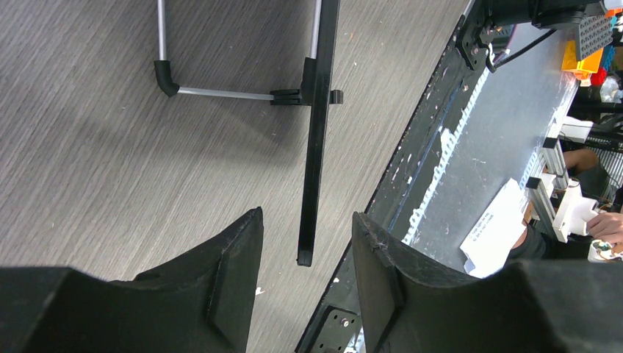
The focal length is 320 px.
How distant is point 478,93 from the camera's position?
21.03 inches

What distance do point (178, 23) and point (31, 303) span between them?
24.9cm

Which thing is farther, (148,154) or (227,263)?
(148,154)

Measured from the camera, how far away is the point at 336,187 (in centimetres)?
37.6

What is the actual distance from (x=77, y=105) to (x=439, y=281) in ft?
0.79

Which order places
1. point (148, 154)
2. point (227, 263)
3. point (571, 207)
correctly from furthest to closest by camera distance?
1. point (571, 207)
2. point (148, 154)
3. point (227, 263)

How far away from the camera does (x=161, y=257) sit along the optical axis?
266mm

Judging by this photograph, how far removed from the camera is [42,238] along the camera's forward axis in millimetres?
212

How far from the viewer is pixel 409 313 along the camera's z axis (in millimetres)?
61

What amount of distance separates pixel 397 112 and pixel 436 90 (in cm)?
9.1

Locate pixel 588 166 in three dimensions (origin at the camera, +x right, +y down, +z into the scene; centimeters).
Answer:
(245.3, -10.6, 277.9)

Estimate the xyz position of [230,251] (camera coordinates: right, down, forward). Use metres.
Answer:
(-0.024, 0.021, 0.093)

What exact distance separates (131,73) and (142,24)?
35mm

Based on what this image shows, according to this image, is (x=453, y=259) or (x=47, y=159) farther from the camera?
(x=453, y=259)

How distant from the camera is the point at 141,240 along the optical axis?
0.25 meters

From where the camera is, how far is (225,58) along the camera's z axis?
26.1cm

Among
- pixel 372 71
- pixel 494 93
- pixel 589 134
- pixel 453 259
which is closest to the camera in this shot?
pixel 372 71

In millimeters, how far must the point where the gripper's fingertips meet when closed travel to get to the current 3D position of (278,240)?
199

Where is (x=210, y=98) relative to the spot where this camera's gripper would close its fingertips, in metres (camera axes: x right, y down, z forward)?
(-0.081, -0.084, 0.113)

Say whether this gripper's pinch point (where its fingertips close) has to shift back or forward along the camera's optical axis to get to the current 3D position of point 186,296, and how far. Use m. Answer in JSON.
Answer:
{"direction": "back", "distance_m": 0.091}

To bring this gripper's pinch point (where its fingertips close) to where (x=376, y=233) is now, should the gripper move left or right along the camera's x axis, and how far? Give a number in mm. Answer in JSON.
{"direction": "right", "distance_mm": 25}

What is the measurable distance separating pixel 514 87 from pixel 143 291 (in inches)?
28.94

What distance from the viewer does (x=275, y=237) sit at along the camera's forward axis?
1.101 feet

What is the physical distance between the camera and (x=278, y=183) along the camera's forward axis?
323 millimetres

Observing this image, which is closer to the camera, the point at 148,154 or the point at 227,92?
the point at 148,154

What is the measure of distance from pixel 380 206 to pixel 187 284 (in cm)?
39.3

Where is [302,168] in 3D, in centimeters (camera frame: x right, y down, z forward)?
(-0.9, -1.0, 33.9)
